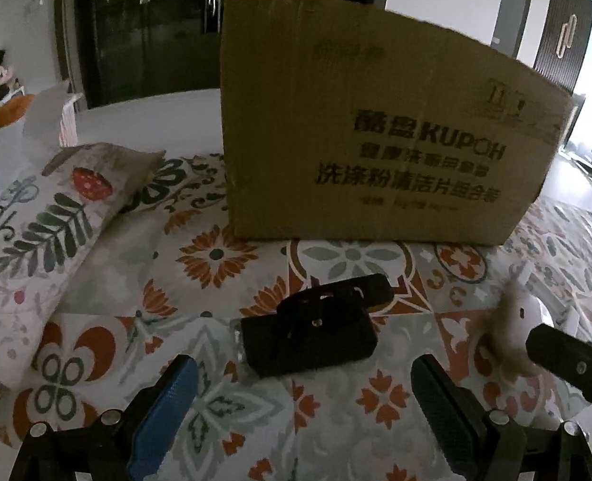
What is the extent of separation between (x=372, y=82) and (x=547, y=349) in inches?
5.80

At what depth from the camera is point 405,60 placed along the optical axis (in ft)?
0.373

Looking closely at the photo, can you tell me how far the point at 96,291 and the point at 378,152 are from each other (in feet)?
0.637

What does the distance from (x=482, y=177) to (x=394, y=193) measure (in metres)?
0.064

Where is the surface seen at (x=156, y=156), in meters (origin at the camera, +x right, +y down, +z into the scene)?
(-0.122, -0.078, 0.231)

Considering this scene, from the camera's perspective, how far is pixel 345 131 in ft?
0.467

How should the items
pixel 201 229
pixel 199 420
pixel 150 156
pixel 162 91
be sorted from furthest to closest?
1. pixel 162 91
2. pixel 150 156
3. pixel 201 229
4. pixel 199 420

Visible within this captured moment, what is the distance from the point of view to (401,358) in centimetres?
14.3

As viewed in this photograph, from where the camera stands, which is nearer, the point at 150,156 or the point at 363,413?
the point at 363,413

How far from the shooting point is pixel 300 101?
0.130 m

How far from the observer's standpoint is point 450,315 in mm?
165

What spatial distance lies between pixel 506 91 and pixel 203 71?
4.797ft

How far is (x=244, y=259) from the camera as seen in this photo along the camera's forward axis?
187 millimetres

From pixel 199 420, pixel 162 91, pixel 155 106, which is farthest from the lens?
pixel 162 91

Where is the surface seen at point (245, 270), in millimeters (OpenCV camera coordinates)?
(-32, 18, 181)

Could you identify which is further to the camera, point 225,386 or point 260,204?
point 260,204

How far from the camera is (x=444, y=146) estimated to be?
14.7 cm

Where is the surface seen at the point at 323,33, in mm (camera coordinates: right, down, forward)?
(11, -93, 106)

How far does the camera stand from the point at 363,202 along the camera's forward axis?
0.580 ft

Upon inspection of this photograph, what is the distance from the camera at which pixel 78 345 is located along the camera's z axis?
13.1cm

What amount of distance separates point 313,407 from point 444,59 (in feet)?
0.602

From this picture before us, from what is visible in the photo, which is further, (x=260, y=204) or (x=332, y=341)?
(x=260, y=204)

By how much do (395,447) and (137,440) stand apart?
0.114 meters
